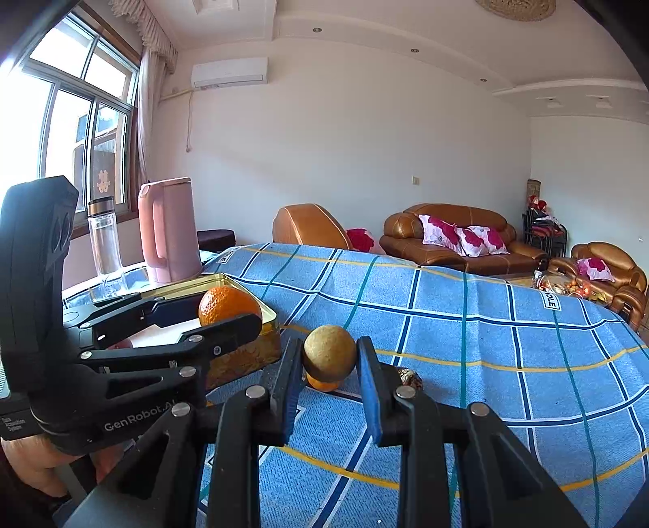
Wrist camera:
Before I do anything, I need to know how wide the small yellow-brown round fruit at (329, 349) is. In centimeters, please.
2.4 cm
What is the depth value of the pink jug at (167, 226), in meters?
0.419 m
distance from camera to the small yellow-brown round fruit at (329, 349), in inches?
4.2 in
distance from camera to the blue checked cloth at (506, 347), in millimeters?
243 mm
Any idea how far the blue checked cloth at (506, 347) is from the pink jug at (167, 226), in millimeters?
601 mm
